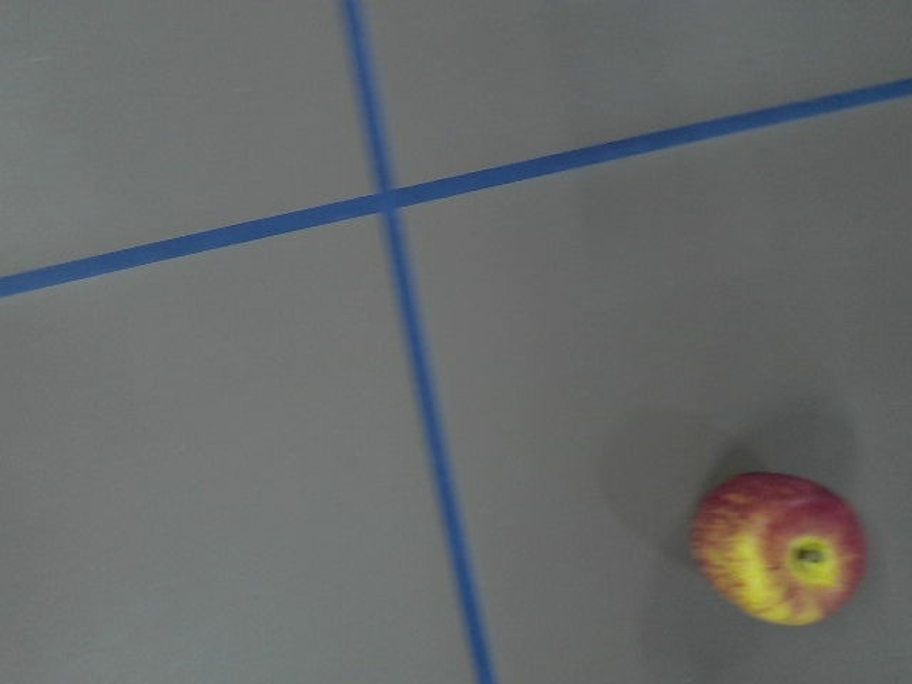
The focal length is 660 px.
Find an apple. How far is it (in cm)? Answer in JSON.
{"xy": [777, 542], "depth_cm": 31.4}
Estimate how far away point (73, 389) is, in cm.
33.8
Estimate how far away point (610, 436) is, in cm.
35.4
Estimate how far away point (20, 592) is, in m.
0.34
